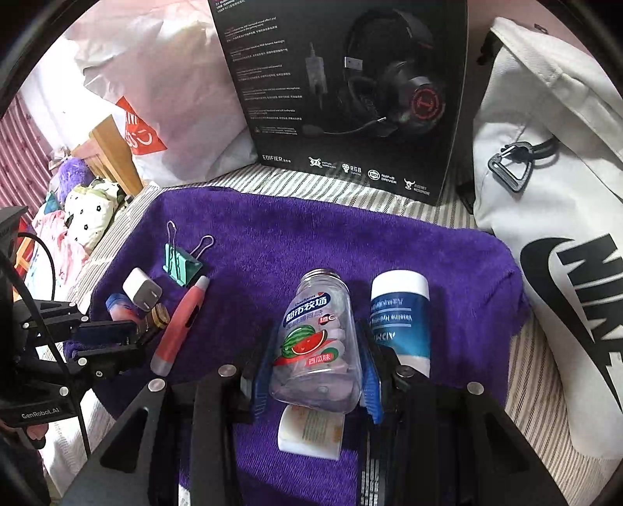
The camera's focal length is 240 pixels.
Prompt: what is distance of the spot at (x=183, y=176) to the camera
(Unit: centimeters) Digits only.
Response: 25.5

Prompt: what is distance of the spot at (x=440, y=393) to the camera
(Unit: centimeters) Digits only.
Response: 6.9

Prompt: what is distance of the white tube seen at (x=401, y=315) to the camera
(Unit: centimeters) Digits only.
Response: 11.5

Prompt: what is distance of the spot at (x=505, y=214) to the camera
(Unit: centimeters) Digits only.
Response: 13.3

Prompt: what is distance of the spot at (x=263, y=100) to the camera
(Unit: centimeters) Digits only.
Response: 19.0

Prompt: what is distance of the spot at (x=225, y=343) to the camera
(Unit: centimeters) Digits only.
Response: 15.5

